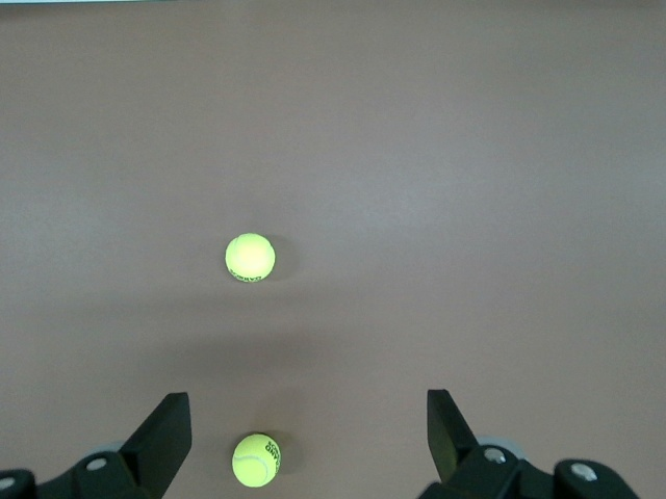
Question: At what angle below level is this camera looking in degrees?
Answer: 89°

